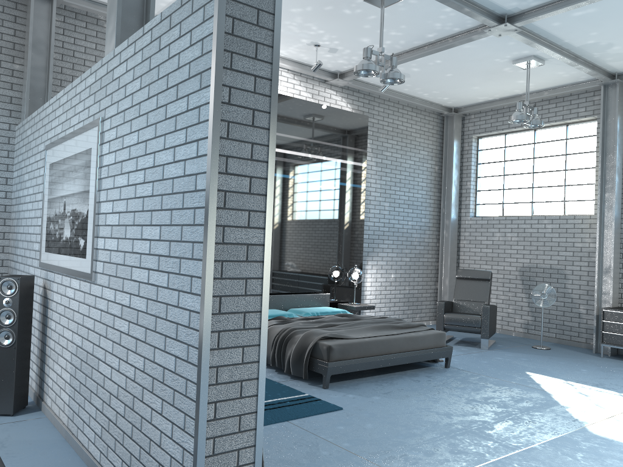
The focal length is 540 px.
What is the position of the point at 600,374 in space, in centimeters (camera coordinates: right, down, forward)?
(340, 166, 636)

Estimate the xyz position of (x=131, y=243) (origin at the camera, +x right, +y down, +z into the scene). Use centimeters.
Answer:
(-95, 5, 285)

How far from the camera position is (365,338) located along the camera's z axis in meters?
5.67

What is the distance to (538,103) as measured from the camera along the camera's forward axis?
8886 millimetres

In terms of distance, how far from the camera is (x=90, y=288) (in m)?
3.38

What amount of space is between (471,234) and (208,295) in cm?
832

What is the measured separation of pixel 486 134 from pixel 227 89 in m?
8.39

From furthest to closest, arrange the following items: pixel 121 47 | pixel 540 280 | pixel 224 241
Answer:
pixel 540 280, pixel 121 47, pixel 224 241

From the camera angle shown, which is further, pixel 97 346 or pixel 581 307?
pixel 581 307

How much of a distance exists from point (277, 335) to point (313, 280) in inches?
91.1

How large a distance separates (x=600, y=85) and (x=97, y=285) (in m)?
7.55

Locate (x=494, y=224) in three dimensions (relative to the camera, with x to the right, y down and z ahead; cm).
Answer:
(320, -16, 941)

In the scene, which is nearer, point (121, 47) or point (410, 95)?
point (121, 47)

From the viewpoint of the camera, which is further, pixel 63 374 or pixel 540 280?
pixel 540 280

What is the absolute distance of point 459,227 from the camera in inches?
393

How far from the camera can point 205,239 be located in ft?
7.12

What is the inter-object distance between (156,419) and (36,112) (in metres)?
3.62

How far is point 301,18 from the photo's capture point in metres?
6.26

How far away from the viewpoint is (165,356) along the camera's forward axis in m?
2.44

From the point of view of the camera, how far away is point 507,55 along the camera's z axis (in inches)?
282

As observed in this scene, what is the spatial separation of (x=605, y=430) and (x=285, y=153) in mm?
5134

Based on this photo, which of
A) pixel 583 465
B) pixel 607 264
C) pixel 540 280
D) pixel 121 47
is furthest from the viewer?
pixel 540 280

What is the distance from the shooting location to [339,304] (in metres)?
8.19
